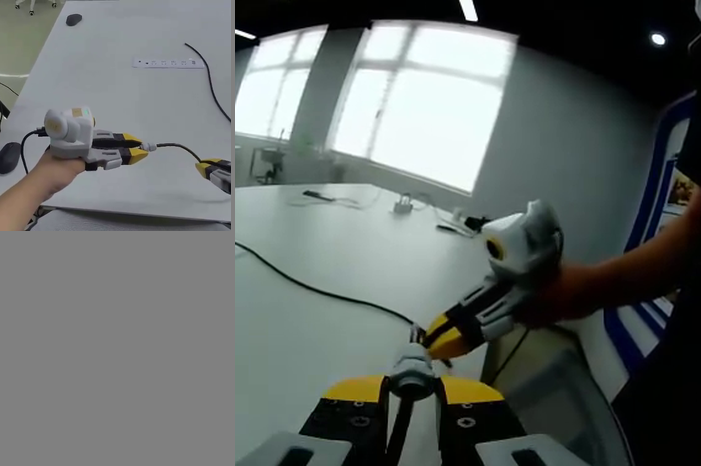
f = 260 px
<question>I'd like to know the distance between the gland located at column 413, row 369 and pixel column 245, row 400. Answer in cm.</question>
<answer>26.7 cm</answer>
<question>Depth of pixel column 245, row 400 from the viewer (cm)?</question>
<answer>16.8 cm</answer>
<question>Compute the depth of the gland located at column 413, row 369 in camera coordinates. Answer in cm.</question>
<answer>10.3 cm</answer>
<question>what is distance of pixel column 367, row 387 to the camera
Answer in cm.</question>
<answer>8.5 cm</answer>
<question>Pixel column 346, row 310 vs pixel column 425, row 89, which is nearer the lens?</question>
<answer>pixel column 346, row 310</answer>
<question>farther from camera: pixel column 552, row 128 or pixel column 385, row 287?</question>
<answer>pixel column 552, row 128</answer>
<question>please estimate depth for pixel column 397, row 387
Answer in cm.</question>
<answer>9.8 cm</answer>
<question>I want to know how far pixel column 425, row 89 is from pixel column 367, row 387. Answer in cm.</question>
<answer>288.3 cm</answer>
